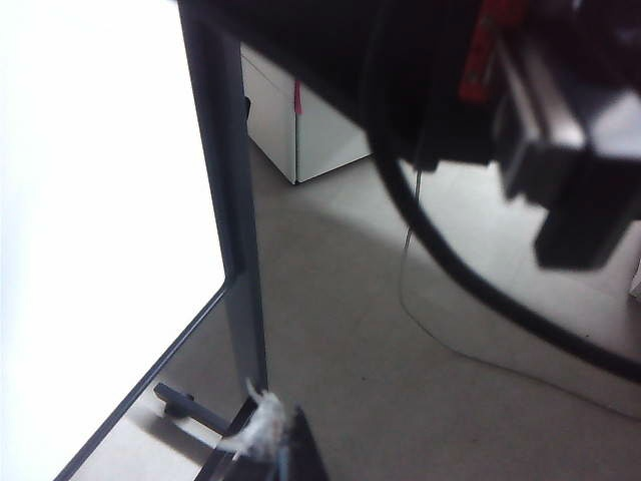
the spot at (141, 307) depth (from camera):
33.2 cm
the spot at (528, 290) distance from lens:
123.6 cm
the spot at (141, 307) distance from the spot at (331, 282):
89.8 cm
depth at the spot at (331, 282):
121.7 cm
